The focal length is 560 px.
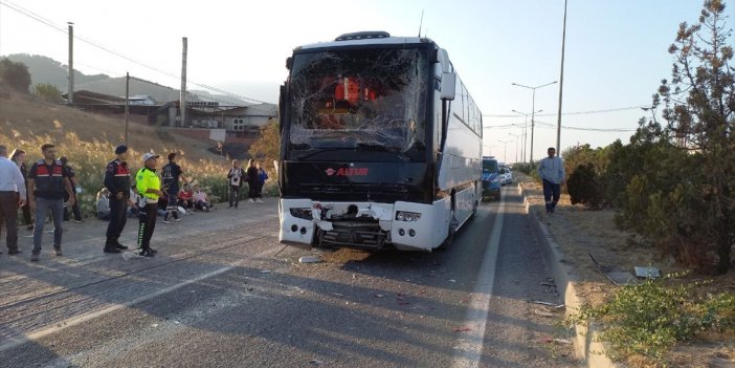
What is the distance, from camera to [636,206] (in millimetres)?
7680

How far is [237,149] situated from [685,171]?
53.5 meters

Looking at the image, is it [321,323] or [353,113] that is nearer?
[321,323]

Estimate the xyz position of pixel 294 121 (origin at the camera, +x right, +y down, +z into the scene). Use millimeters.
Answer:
(-1107, -955, 8578)

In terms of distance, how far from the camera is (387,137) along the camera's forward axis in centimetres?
820

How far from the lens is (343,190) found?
8297mm

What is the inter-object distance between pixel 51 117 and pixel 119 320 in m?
50.3

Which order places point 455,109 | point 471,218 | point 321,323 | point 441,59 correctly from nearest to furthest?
point 321,323 → point 441,59 → point 455,109 → point 471,218

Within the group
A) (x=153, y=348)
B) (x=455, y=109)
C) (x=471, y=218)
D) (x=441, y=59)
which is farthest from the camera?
(x=471, y=218)

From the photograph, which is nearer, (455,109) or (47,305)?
(47,305)

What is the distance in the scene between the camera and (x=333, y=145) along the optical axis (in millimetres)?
8375

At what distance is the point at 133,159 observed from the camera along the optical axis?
22.5m

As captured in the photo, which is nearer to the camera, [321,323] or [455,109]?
[321,323]

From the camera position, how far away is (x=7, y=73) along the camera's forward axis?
6994 cm

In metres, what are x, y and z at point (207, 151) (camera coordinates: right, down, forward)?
(-15.46, -3.14, 54.59)

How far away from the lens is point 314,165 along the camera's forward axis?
27.6 ft

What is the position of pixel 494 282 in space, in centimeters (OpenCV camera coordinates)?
(179, 139, 795)

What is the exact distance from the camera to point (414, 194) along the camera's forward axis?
26.5 feet

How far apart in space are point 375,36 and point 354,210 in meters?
2.82

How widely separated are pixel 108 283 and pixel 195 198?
1045cm

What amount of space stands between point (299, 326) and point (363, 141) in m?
3.48

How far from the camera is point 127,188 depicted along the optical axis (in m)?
9.36

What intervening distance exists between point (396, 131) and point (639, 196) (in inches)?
135
